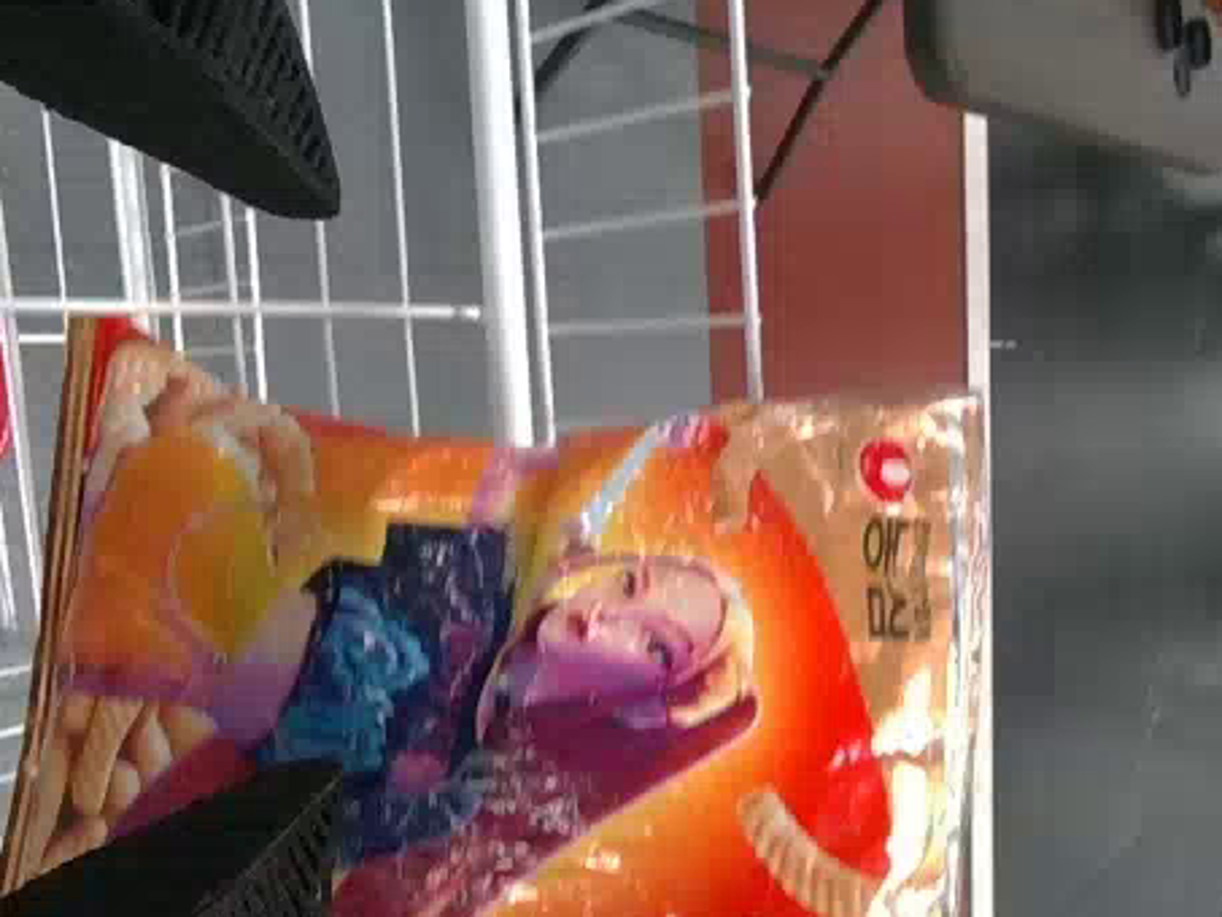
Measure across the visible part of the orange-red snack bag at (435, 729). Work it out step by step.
Real size ≈ 19.0 cm
Endpoints: (36, 694), (963, 776)
Size in the image = √((963 − 36)² + (776 − 694)²) = 931 px
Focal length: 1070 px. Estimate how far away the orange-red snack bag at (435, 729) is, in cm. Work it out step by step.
Distance from the camera = focal length × real size / size in the image = 1070 × 19.0 / 931 = 21.8 cm
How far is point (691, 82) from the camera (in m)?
1.683
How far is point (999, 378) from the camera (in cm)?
248.7
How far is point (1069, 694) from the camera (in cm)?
290.0
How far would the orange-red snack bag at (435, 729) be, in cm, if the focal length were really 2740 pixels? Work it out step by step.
Distance from the camera = focal length × real size / size in the image = 2740 × 19.0 / 931 = 55.9 cm
